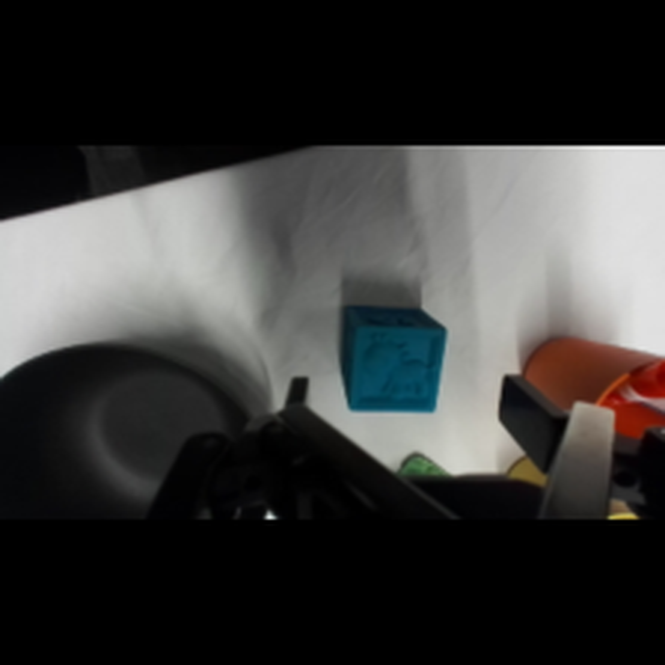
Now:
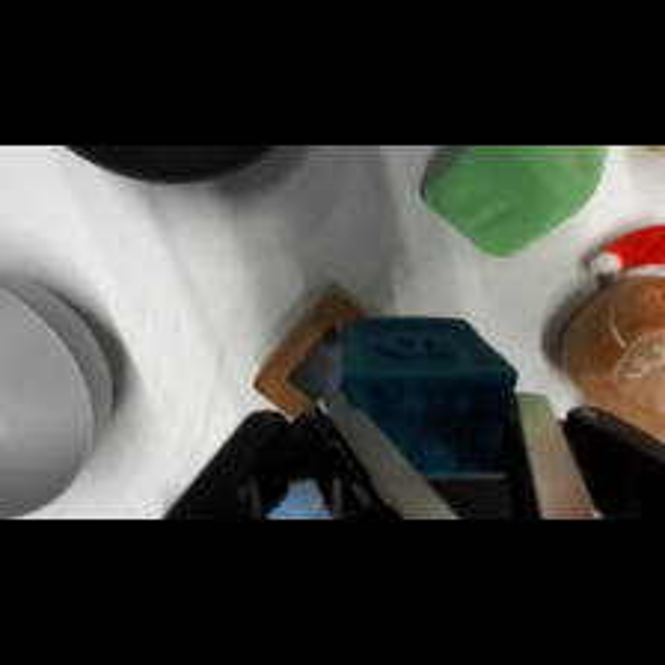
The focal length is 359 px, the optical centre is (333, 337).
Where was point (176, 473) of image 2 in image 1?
out of view
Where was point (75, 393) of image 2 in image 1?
out of view
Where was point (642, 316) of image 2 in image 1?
out of view
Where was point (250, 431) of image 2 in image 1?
on the gripper
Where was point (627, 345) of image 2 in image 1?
out of view
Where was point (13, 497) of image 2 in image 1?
out of view
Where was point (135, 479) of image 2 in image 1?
out of view
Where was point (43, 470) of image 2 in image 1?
out of view
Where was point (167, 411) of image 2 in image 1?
out of view
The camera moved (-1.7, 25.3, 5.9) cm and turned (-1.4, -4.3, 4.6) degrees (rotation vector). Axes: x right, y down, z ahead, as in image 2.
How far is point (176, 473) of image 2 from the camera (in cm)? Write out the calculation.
Match in image 1: out of view, so can't triangulate
Depth by eye ≈ 30.5 cm
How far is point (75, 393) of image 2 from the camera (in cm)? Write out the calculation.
Match in image 1: out of view, so can't triangulate
Depth by eye ≈ 28.3 cm
